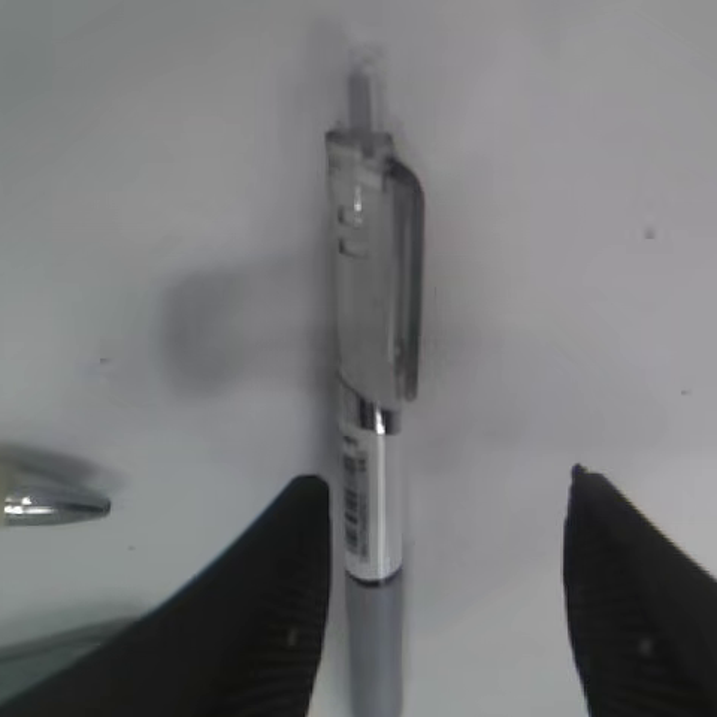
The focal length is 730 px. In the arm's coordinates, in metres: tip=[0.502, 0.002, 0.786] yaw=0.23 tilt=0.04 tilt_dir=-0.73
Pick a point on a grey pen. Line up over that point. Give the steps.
Grey pen: pixel (368, 450)
Going straight down, the gripper lands at: (445, 446)
Gap right in the image ≈ -0.014 m
Gap up in the image ≈ 0.004 m
Image right, in the arm's axes = (cos(yaw), sin(yaw)) = (cos(0.23), sin(0.23)) = (0.974, 0.228)
Image up, in the arm's axes = (-sin(yaw), cos(yaw)) = (-0.228, 0.974)
Move = gap right × image right + gap up × image up = -0.014 × (0.974, 0.228) + 0.004 × (-0.228, 0.974) = (-0.015, 0.001) m
New position = tip + move = (0.502, 0.002) + (-0.015, 0.001) = (0.487, 0.003) m
Distance to move = √((-0.015)² + 0.001²) = 0.015 m
Lined up before moving (within 0.02 m)? 0.015 < 0.02, so yes
